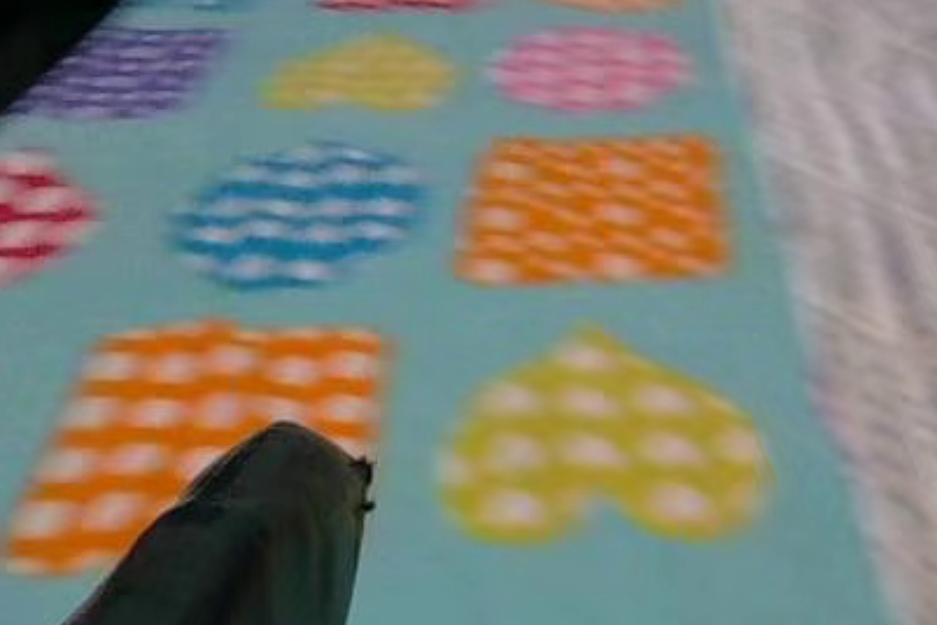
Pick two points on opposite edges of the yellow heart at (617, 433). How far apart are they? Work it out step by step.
True size: about 12.3 cm
Edge pixels: (452, 438), (757, 430)
Size in the image = sqrt((757 - 452)^2 + (438 - 430)^2) = 305 px
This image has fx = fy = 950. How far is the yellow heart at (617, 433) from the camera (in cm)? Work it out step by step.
Depth = focal length * true size / size in the image = 950 * 12.3 / 305 = 38.3 cm
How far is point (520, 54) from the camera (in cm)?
65.4
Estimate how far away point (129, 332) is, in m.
0.44
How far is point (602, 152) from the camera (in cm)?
55.2
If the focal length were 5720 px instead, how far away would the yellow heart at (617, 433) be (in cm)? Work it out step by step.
Depth = focal length * true size / size in the image = 5720 * 12.3 / 305 = 230.7 cm
